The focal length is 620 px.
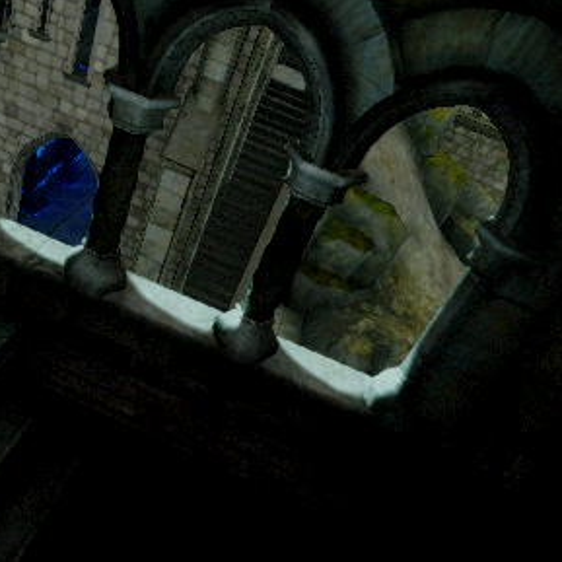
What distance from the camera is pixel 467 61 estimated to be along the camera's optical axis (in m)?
2.69

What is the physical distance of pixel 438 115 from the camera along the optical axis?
87.3 feet

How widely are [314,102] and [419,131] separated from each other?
967 inches

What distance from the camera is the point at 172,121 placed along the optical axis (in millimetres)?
15391

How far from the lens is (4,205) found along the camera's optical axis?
17250mm

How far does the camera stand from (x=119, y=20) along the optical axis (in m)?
2.87

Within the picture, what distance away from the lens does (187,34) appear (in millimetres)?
2809

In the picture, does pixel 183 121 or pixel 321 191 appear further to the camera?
pixel 183 121

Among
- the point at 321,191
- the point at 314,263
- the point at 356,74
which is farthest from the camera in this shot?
the point at 314,263

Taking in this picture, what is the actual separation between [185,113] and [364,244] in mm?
9599

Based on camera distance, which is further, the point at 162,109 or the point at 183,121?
the point at 183,121

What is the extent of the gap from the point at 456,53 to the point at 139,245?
14.0 meters

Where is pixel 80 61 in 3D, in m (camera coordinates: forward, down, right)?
(16.35, -5.91, -5.44)

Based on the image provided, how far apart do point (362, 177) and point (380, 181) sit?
21191mm

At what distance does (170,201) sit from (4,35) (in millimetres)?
12348

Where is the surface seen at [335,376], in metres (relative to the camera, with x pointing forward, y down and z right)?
(3.74, 0.57, 0.30)

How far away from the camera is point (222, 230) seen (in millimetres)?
19576

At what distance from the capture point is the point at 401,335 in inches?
864

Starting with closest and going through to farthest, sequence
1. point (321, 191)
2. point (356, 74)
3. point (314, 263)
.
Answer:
point (356, 74) < point (321, 191) < point (314, 263)

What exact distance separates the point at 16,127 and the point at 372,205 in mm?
12218

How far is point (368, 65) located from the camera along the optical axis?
273cm

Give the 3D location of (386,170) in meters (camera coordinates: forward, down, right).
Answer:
(24.03, -4.02, 3.65)
